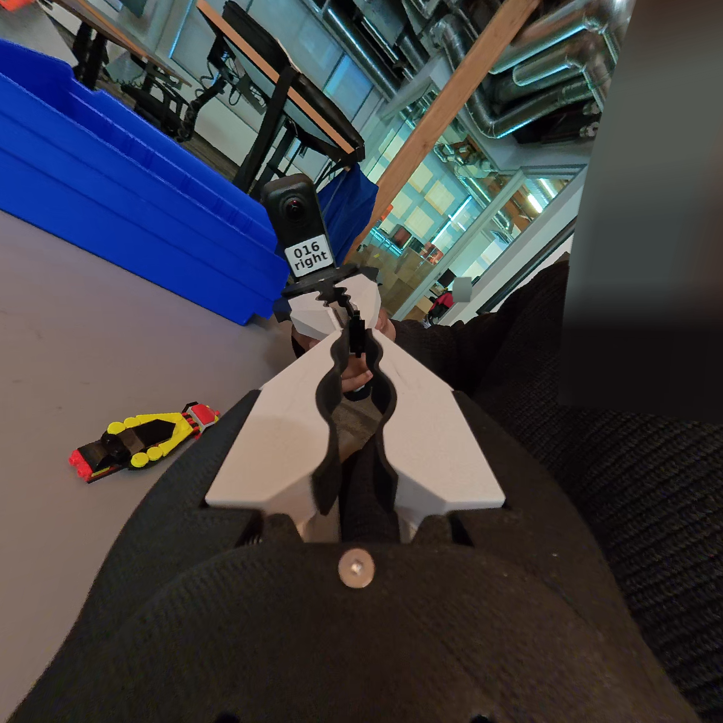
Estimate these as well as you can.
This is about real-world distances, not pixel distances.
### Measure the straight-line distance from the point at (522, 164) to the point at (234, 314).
4.27 m.

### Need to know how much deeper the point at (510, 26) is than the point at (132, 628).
2.07 m.

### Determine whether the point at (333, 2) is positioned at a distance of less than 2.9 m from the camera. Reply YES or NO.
NO.

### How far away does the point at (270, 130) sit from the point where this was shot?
1.30 m.

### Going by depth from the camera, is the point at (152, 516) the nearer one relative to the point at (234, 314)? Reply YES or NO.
YES.

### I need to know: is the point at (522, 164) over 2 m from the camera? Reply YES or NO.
YES.

